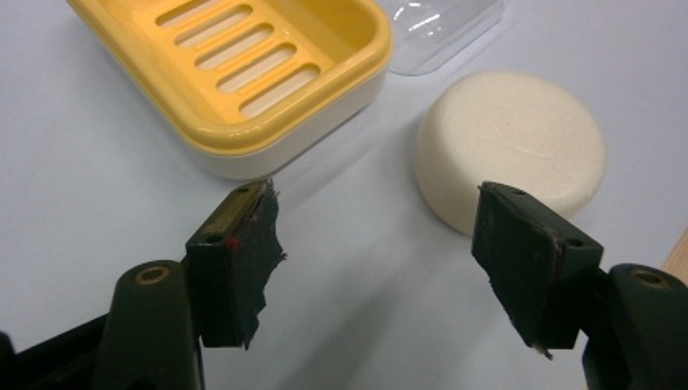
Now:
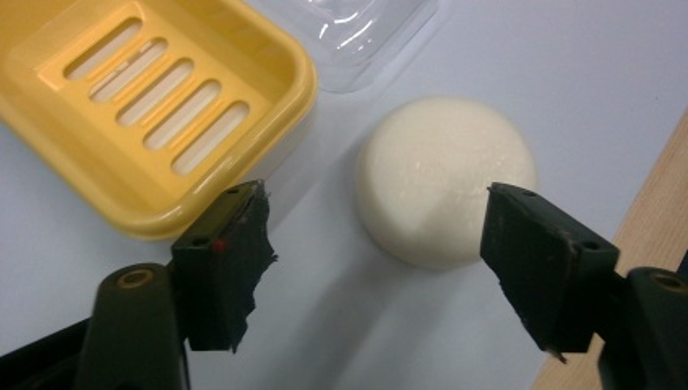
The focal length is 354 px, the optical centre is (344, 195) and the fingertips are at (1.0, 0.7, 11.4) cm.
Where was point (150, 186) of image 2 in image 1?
[215, 121]
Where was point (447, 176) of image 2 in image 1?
[516, 136]
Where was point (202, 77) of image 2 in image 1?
[279, 40]
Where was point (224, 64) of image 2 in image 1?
[302, 32]
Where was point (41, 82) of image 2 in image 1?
[135, 24]
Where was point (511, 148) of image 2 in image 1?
[581, 122]
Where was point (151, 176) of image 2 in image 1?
[218, 112]
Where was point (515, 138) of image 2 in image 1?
[584, 114]
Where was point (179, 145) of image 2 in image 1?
[248, 93]
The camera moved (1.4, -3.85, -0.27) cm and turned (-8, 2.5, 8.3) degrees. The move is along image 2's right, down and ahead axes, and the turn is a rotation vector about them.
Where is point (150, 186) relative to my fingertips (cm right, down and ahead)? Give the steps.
Match in image 1: (215, 121)
Lens distortion: small
With the camera's turn undone = (215, 121) rotated by (8, -2.5, -8.3) degrees = (178, 88)
Disparity in y = 88 - 186 = -98 px
Pixels from centre = 88 - 195 = -107 px
Depth = (focal length · move down - pixels from centre · move ahead) / disparity = (354 · (-3.85) - (-107) · (-0.27)) / (-98) = (-1362.9 - 28.89) / (-98) = -1391.79 / (-98) = 14.2 cm
Right of the camera = (x - centre x) · depth / focal length = (150 - 344) · 14.2 / 354 = -7.8 cm
Down from the camera = (y - centre y) · depth / focal length = (186 - 195) · 14.2 / 354 = -0.4 cm
Offset = (right, down, depth) - fingertips = (-7.8, -0.4, 14.2) - (1.0, 0.7, 11.4) = (-8.8, -1.1, 2.8) cm
Between the fingers? no
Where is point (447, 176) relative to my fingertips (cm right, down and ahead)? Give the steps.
Match in image 1: (516, 136)
Lens distortion: small
With the camera's turn undone = (516, 136) rotated by (8, -2.5, -8.3) degrees = (489, 62)
Disparity in y = 62 - 176 = -114 px
Pixels from centre = 62 - 195 = -133 px
Depth = (focal length · move down - pixels from centre · move ahead) / disparity = (354 · (-3.85) - (-133) · (-0.27)) / (-114) = (-1362.9 - 35.91) / (-114) = -1398.81 / (-114) = 12.3 cm
Right of the camera = (x - centre x) · depth / focal length = (447 - 344) · 12.3 / 354 = 3.6 cm
Down from the camera = (y - centre y) · depth / focal length = (176 - 195) · 12.3 / 354 = -0.7 cm
Offset = (right, down, depth) - fingertips = (3.6, -0.7, 12.3) - (1.0, 0.7, 11.4) = (2.6, -1.4, 0.9) cm
Between the fingers? maybe
